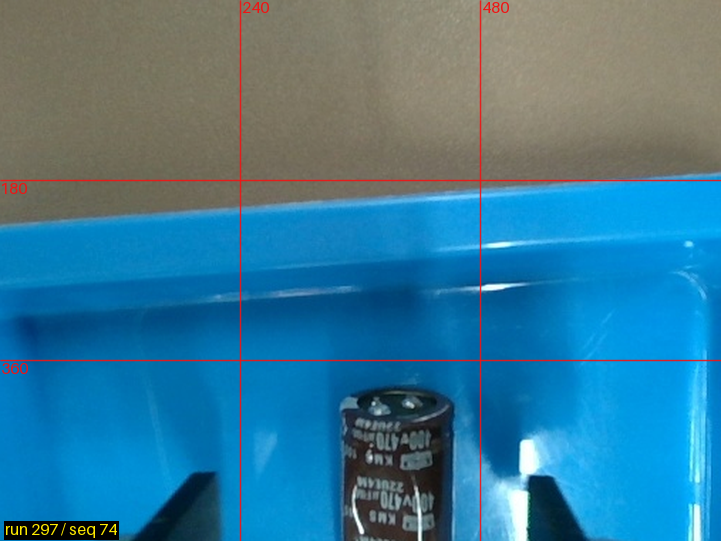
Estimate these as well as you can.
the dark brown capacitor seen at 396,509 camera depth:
134 millimeters
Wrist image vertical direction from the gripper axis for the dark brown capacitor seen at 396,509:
up
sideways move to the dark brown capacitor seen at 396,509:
right: 8 millimeters
